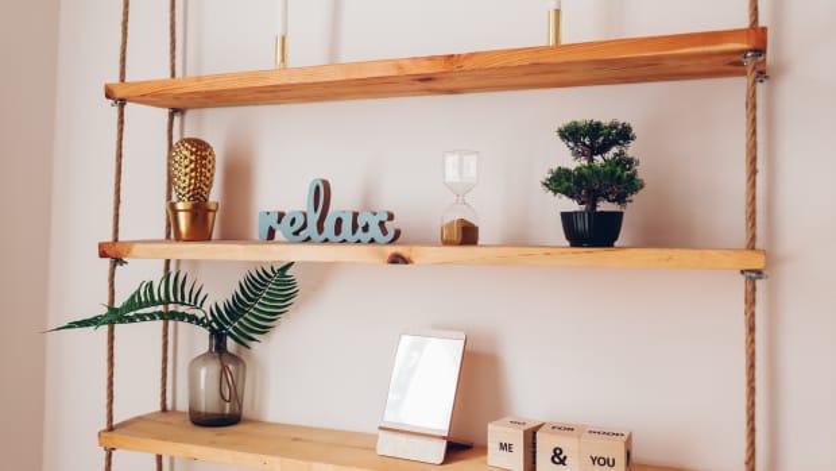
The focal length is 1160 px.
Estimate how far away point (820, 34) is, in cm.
152.8
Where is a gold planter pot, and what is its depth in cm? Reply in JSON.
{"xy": [192, 219], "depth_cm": 174.9}
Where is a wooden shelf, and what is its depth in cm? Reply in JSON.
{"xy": [438, 257], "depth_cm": 155.0}
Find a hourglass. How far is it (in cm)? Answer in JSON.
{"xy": [460, 208], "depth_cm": 159.8}
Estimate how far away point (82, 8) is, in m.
1.999
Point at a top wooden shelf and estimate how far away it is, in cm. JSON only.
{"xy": [461, 70], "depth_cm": 154.5}
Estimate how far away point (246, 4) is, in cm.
185.7
